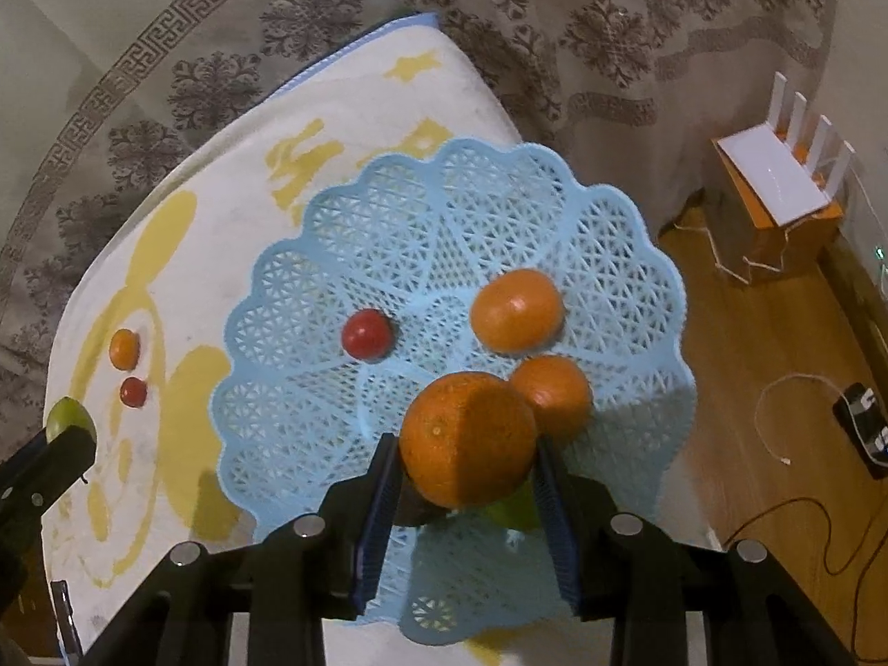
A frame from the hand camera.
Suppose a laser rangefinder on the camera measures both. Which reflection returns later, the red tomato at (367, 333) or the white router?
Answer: the white router
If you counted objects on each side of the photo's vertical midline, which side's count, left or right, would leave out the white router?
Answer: left
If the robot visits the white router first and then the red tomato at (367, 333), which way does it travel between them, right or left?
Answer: left
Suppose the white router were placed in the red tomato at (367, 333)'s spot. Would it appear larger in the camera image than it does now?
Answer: yes
